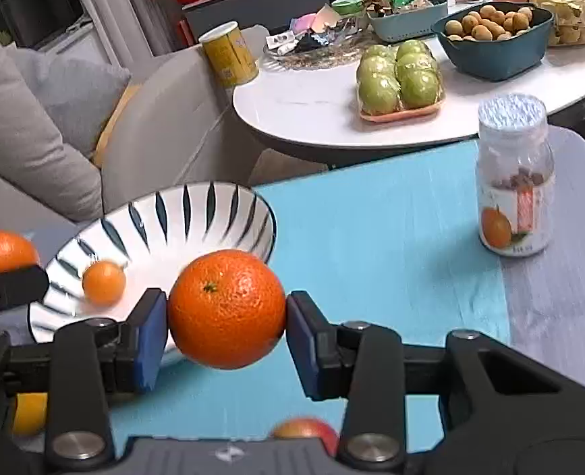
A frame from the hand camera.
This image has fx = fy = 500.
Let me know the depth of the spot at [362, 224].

34.5 cm.

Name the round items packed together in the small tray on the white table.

They are green fruits, which look like guavas or green apples.

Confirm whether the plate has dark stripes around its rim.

Yes, the plate has dark stripes around its rim.

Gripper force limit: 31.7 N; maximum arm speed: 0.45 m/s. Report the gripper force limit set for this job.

The gripper force limit is 31.7 N.

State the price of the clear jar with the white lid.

I can't tell the jar's price from the photo.

